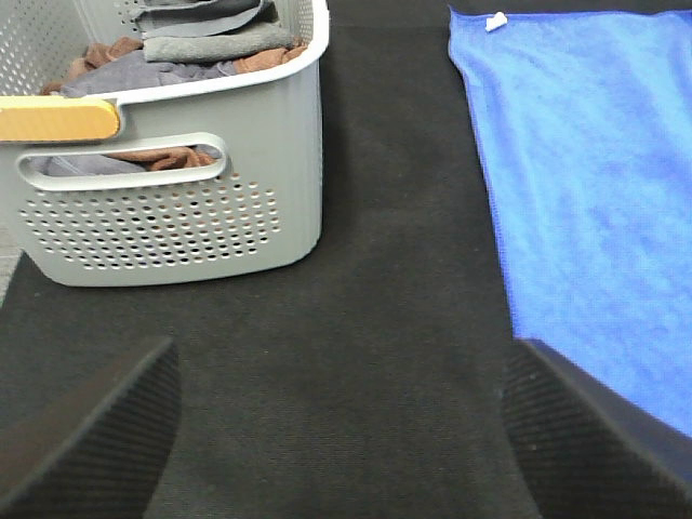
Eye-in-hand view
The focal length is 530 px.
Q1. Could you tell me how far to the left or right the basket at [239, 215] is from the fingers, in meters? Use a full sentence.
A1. Measured left/right from the fingertips, the basket at [239, 215] sits 0.070 m to the left.

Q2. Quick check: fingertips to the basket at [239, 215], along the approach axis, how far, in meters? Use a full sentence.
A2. Along the tool axis, the basket at [239, 215] sits beyond the tool tip by 0.256 m.

